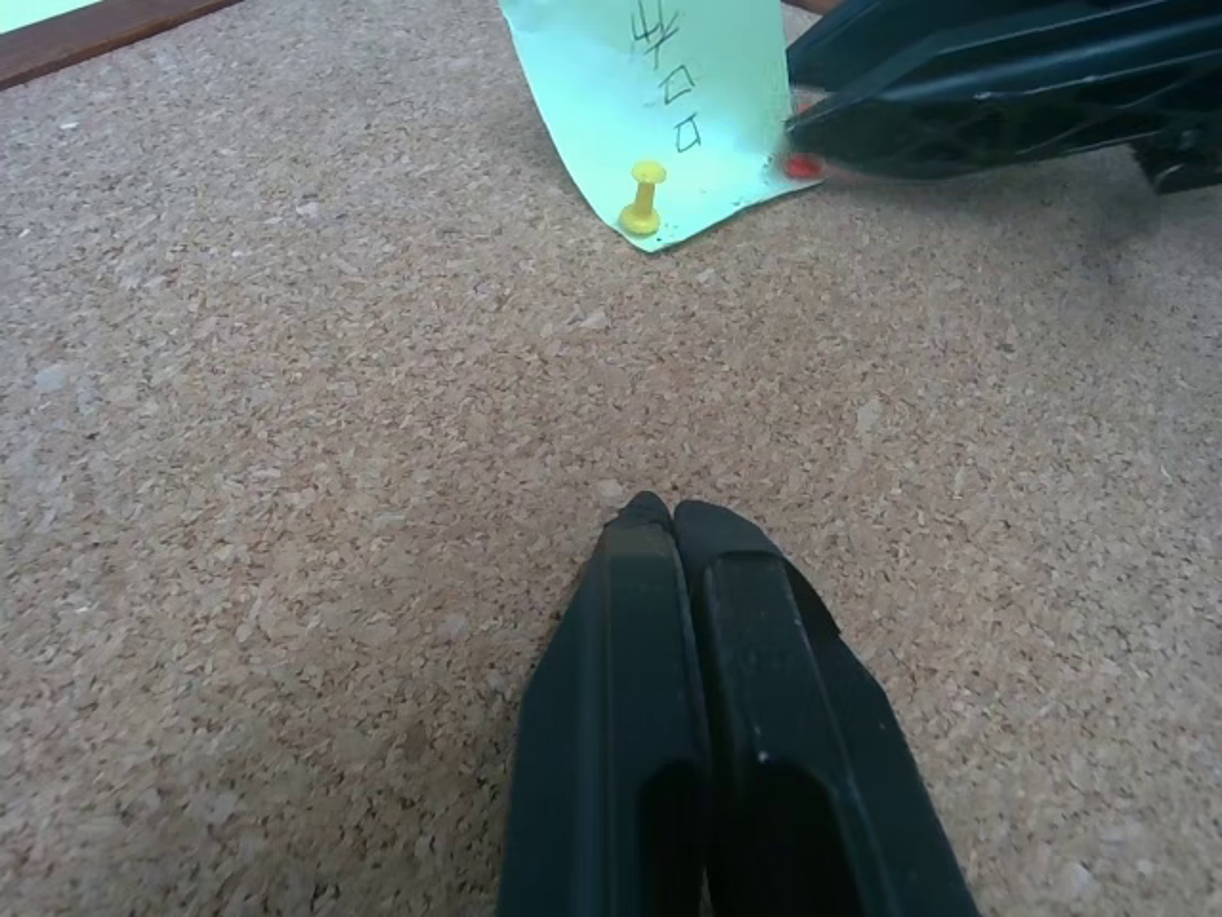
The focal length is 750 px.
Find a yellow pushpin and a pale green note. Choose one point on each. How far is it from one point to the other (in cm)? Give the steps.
Yellow pushpin: at (638, 218), depth ≈ 14.5 cm
Pale green note: at (676, 85), depth ≈ 15.3 cm
Gap in the image plane ≈ 3.1 cm
Depth gap = 15.3 − 14.5 = 0.8 cm
Straight-line distance = √(gap in the image plane² + depth gap²) = √(3.1² + 0.8²) = 3.2 cm
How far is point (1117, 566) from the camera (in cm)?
11.0
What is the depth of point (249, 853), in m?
0.079
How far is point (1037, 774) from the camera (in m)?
0.091
